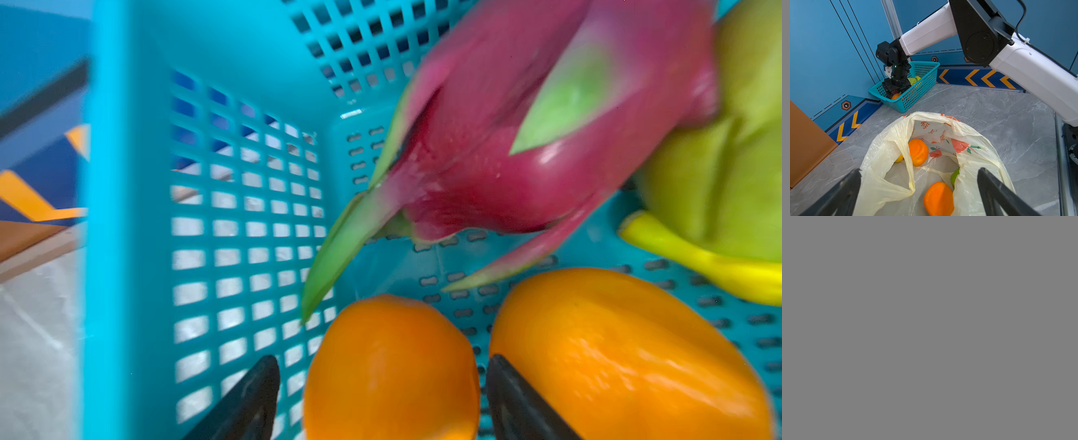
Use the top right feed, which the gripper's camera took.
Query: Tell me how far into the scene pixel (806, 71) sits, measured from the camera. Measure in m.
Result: 0.403
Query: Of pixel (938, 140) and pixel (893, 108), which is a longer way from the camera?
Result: pixel (893, 108)
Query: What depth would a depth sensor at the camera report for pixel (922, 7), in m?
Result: 0.576
